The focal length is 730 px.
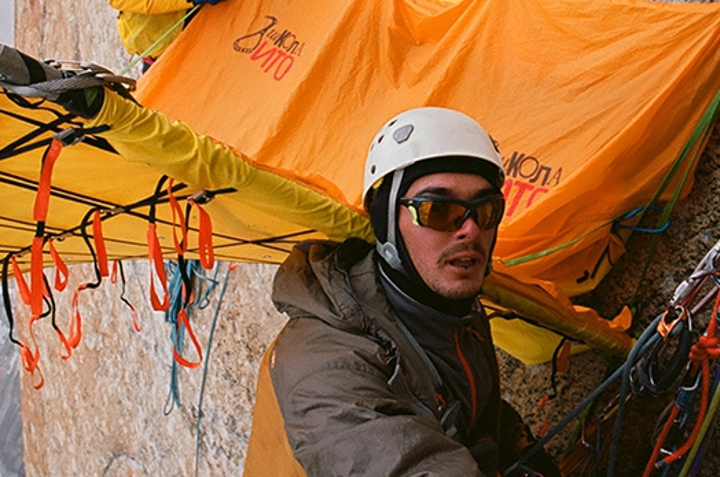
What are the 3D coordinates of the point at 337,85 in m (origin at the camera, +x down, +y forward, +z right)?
(-0.57, 2.66, -0.09)

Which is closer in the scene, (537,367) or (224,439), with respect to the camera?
(537,367)

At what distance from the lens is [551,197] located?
72.9 inches

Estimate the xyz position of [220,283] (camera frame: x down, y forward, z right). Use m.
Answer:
(0.23, 4.10, -0.77)

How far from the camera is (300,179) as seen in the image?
1517 millimetres

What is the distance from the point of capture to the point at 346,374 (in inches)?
48.2

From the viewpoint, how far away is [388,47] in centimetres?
264

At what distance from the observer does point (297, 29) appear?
115 inches

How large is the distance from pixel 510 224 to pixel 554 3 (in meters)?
0.70

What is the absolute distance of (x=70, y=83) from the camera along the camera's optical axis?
3.74ft

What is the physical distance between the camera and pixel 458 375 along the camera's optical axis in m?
1.52

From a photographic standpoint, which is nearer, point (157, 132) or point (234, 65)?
point (157, 132)

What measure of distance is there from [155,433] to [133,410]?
0.43 meters

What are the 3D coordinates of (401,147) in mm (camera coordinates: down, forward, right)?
(-192, 1493, 86)

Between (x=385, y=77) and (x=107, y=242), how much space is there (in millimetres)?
1112

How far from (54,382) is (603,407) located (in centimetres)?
594

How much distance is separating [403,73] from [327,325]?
1.42 metres

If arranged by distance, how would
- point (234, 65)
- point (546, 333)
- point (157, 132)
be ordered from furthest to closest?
point (234, 65)
point (546, 333)
point (157, 132)

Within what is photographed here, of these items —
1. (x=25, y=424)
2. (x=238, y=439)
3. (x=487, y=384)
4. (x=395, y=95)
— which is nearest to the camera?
(x=487, y=384)

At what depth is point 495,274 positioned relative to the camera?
165 cm

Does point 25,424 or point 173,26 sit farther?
point 25,424

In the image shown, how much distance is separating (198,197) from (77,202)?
14.6 inches

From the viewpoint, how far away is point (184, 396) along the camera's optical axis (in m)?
4.46
